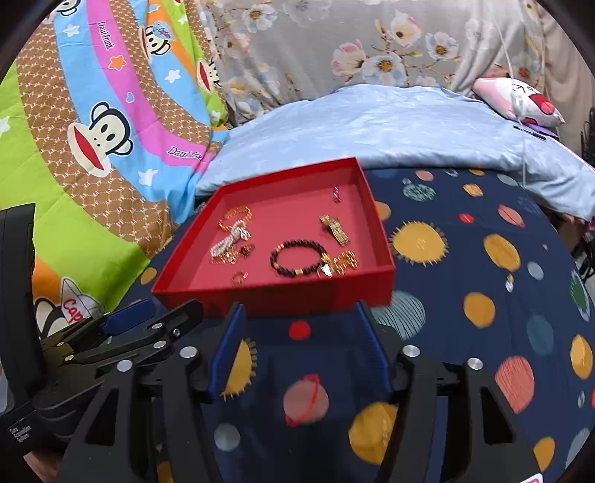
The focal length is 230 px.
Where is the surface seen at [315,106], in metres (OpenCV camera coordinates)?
(0.076, -0.639, 0.875)

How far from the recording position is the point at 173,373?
2.39 inches

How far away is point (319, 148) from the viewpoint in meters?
0.44

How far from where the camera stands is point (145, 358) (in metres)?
0.08

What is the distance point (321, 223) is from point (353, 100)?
841 millimetres

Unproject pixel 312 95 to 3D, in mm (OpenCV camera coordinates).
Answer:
(70, -781, 972)

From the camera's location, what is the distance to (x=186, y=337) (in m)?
0.22

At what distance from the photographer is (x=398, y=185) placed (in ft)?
1.09

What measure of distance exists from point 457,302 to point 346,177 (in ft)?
0.85

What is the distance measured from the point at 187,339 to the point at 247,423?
116 millimetres

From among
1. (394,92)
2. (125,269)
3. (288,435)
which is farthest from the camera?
(394,92)

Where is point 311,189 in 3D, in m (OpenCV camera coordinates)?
(0.021, -0.102, 0.374)

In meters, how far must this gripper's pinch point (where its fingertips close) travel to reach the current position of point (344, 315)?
0.08

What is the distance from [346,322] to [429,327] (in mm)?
74

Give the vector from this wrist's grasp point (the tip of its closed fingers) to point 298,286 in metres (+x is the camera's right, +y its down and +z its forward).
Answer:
(-0.001, -0.009, 0.047)

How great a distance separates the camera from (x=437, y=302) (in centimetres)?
17.7

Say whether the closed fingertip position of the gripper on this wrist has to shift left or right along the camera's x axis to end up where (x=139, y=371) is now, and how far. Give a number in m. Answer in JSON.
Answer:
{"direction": "left", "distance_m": 0.062}

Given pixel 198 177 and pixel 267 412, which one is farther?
pixel 198 177

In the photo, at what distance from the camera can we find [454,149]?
32.9 centimetres

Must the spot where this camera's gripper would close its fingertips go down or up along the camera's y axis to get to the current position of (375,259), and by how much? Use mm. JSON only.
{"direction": "up", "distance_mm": 27}

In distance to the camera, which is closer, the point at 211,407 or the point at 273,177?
the point at 211,407

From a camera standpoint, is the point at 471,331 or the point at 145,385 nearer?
the point at 145,385

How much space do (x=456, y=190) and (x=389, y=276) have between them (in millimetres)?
246

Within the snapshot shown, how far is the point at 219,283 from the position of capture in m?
0.27

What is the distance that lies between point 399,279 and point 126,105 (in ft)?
2.46

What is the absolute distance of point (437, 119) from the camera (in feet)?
1.65

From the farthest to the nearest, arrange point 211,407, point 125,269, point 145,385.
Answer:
point 125,269, point 211,407, point 145,385
